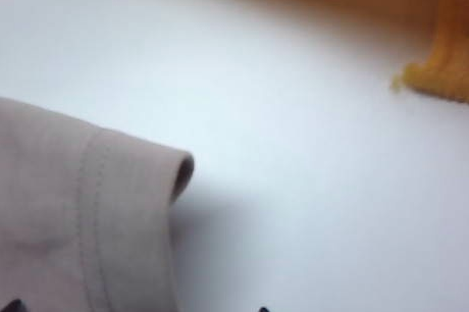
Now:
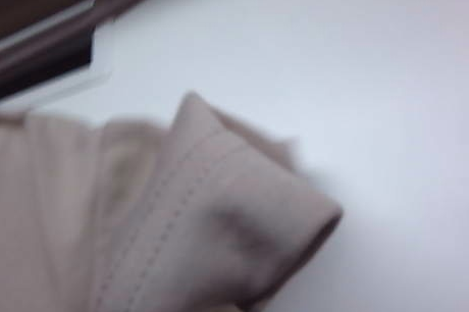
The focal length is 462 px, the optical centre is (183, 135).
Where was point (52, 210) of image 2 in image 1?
out of view
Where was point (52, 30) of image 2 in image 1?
out of view
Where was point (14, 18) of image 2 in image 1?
out of view
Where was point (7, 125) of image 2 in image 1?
out of view
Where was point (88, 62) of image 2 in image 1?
out of view
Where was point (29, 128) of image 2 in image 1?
out of view
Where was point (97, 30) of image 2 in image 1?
out of view
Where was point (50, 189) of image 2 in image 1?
out of view
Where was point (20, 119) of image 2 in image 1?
out of view
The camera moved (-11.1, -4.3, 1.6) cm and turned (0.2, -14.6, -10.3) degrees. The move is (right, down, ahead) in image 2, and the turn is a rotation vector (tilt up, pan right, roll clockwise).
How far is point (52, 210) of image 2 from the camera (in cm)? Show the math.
In image 1: out of view, so can't triangulate
Depth ≈ 24.0 cm
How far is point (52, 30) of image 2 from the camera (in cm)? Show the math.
In image 1: out of view, so can't triangulate
Depth ≈ 32.7 cm
